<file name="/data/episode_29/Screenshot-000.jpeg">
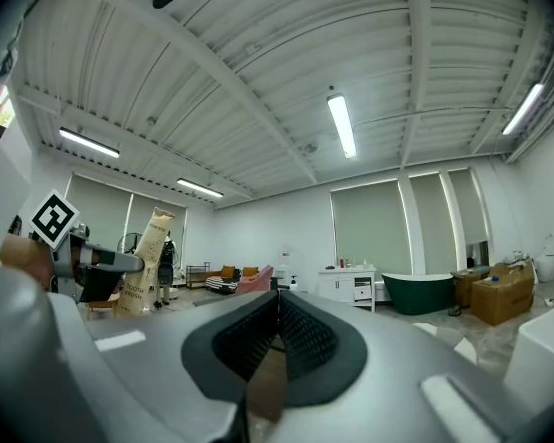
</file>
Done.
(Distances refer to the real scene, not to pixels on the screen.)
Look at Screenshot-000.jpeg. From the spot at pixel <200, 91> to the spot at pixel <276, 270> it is 10.9 feet.
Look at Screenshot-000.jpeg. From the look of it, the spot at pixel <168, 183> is 11.6 feet from the camera.
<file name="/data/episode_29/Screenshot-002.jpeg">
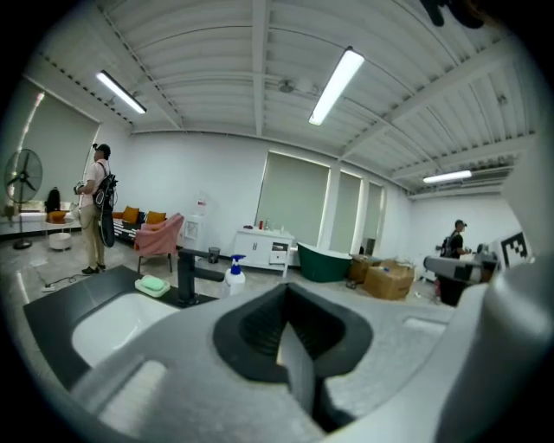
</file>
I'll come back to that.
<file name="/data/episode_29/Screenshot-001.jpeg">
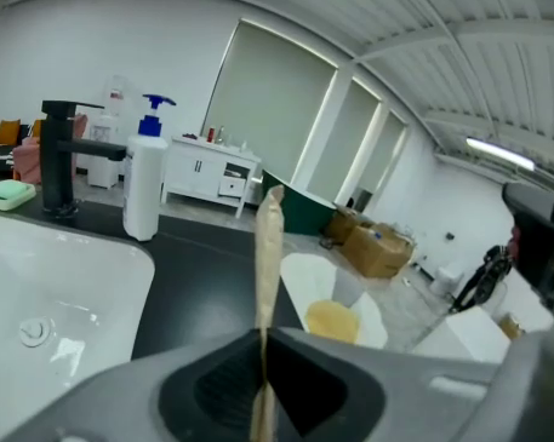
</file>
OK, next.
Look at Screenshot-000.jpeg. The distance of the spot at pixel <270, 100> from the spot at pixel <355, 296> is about 10.3 feet.
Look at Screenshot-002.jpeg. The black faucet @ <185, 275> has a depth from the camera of 1.1 feet.
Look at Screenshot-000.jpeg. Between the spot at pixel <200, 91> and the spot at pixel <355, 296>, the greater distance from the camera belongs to the spot at pixel <355, 296>.
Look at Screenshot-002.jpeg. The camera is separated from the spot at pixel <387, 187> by 10.4 feet.
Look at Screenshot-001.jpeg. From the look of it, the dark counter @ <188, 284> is 0.7 feet from the camera.
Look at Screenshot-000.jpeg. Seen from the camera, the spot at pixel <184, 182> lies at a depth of 9.2 feet.
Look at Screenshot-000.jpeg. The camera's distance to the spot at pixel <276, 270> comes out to 10.6 feet.
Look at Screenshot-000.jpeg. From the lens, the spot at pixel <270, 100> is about 5.1 feet away.
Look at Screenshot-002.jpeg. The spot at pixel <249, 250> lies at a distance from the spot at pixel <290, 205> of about 4.4 feet.
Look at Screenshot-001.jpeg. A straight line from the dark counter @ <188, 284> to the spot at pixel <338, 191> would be 11.3 feet long.
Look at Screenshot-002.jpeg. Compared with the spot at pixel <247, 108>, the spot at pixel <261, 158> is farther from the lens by 2.7 feet.
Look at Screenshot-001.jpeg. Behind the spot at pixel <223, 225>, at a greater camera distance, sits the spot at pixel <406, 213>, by 7.0 feet.
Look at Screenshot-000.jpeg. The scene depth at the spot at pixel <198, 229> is 15.4 feet.
